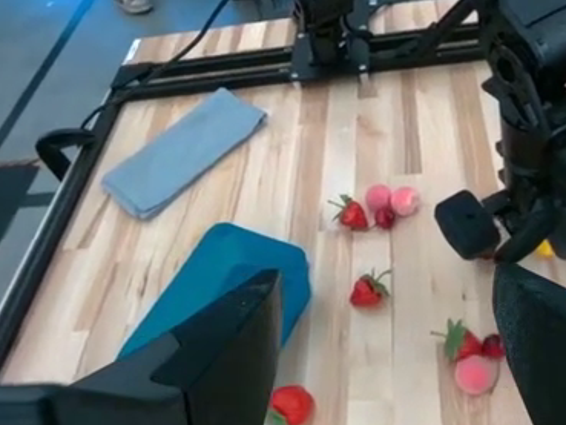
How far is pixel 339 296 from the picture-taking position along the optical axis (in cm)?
54.9

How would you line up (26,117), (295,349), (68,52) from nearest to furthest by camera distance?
(295,349)
(26,117)
(68,52)

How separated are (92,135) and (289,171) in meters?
0.328

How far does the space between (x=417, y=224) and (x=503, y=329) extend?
1.624 feet

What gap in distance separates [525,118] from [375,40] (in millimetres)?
494

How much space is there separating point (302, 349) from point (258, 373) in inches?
17.81

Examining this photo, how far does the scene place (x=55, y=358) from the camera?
59.9cm

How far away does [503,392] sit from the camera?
44.3 centimetres

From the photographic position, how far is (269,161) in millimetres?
703

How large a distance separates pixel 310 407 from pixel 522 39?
36.5cm

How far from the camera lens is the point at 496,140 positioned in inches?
24.53

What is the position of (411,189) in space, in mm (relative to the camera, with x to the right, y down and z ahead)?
(155, -27, 580)

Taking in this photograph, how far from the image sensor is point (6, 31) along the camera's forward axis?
10.299 feet

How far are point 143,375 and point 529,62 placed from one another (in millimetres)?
329

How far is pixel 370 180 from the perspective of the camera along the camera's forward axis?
25.06 inches

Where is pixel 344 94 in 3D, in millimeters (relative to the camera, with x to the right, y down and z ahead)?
(95, -181, 751)

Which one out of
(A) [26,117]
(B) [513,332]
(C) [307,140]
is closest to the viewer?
(B) [513,332]

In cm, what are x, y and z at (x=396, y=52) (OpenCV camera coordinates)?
(17.6, -24.6, 74.7)

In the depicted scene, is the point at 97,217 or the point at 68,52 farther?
the point at 68,52

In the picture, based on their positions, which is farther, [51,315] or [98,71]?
[98,71]

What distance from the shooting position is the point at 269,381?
0.095m

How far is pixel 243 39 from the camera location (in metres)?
0.904

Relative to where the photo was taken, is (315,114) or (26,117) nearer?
(315,114)
